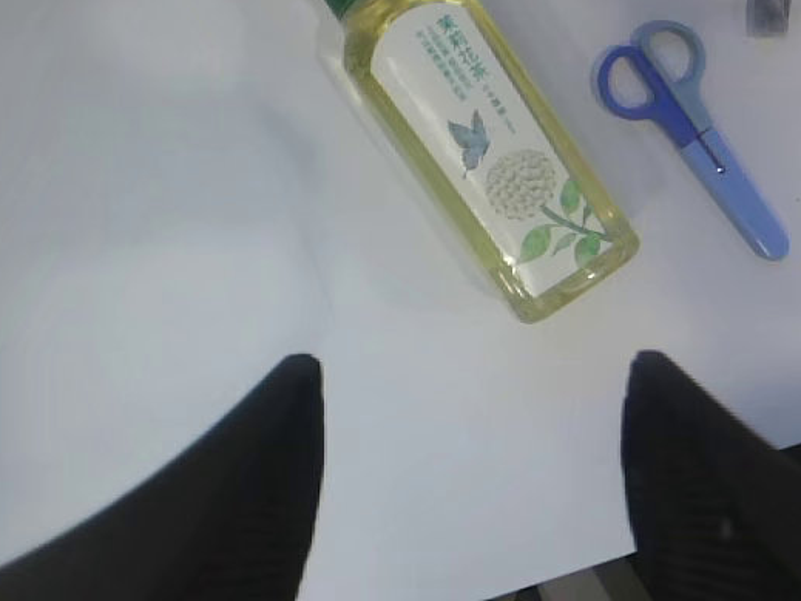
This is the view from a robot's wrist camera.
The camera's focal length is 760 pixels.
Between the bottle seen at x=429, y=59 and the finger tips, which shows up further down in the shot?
The finger tips
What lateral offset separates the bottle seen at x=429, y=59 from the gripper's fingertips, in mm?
15 mm to the left
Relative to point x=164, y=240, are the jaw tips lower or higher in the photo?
Lower
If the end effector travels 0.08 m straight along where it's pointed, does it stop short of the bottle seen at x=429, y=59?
Yes
